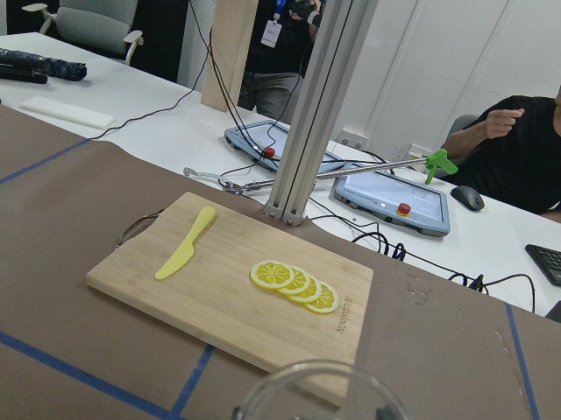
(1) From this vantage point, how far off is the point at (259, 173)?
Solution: 103.0 cm.
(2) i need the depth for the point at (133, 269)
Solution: 50.4 cm.
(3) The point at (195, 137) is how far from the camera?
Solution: 111.5 cm.
